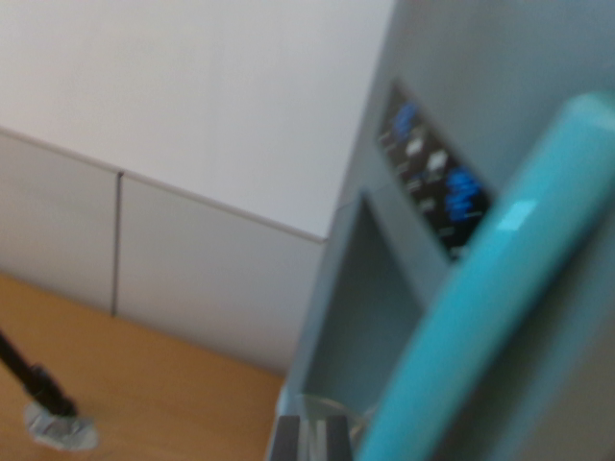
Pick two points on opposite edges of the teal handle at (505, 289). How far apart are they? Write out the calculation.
Real size ~ 2.1 cm
Edges: (464, 261), (530, 307)
Size in the image = sqrt((530 - 464)**2 + (307 - 261)**2) = 80 px
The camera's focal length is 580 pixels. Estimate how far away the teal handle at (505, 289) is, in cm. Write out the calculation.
Depth = focal length * real size / size in the image = 580 * 2.1 / 80 = 15.2 cm
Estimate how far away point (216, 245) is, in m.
0.593
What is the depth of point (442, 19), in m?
0.238
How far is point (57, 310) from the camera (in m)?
0.641
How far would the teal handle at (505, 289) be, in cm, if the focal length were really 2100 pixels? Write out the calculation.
Depth = focal length * real size / size in the image = 2100 * 2.1 / 80 = 55.1 cm
